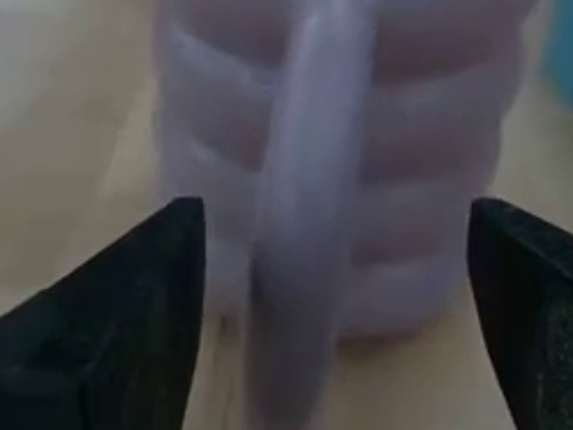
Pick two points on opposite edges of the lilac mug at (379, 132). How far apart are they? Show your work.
Actual span ~ 7.6 cm
Edge pixels: (161, 143), (498, 127)
Span in the image = sqrt((498 - 161)**2 + (143 - 127)**2) = 337 px
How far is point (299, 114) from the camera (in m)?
0.11
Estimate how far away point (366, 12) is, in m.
0.12
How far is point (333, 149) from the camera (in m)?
0.11
